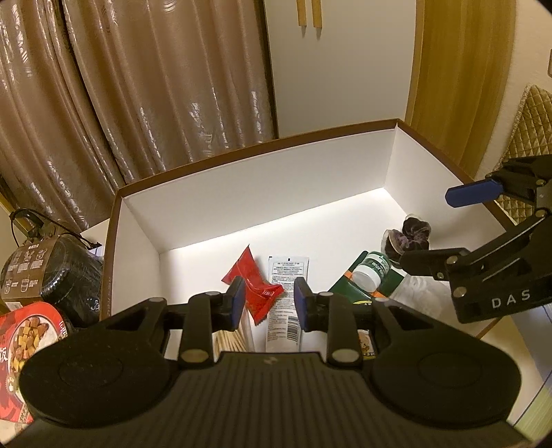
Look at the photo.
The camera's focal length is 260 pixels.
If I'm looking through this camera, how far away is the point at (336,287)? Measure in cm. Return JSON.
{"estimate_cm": 26.4}
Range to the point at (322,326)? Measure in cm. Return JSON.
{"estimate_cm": 10.1}
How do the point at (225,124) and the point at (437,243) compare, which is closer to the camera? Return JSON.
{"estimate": "point at (437,243)"}
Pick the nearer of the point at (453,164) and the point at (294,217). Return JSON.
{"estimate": "point at (453,164)"}
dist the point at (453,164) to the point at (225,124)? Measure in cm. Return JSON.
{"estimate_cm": 111.5}
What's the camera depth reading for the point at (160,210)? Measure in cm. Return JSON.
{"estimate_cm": 26.8}
